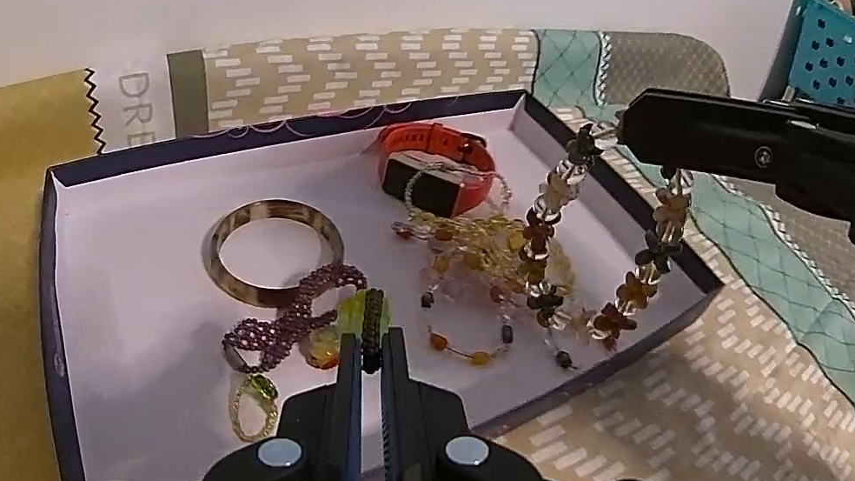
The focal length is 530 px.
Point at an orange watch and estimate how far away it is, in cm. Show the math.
Location: (443, 194)
Opposite edges: (377, 150), (492, 186)
Apparent span = √((492 - 377)² + (186 - 150)²) = 121 px
True span ≈ 6.5 cm
Depth = focal length · true span / apparent span = 530 · 6.5 / 121 = 28.5 cm
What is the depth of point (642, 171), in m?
0.348
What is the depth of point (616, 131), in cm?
13.6
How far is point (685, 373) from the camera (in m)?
0.223
